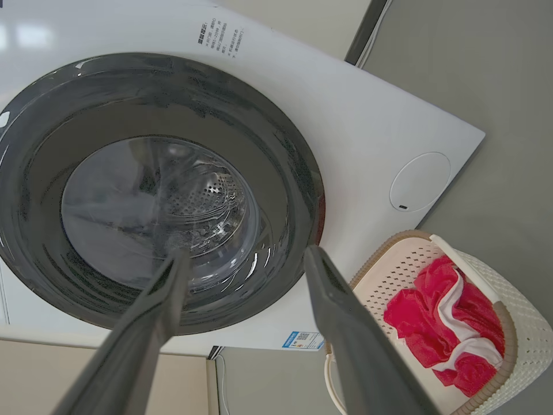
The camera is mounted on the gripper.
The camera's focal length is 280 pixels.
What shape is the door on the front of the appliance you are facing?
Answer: The door is round.
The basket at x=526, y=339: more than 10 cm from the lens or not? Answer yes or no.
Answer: yes
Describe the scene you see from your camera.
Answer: A white front-loading washing machine with a dark-rimmed door fills much of the view, tilted relative to the camera. A light-colored perforated basket holding red and white cloth sits beside it on a gray floor, and two dark gripper fingers reach in from the bottom edge.
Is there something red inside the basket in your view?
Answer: Yes, there is.
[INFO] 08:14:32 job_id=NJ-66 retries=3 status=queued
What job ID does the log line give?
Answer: NJ-66
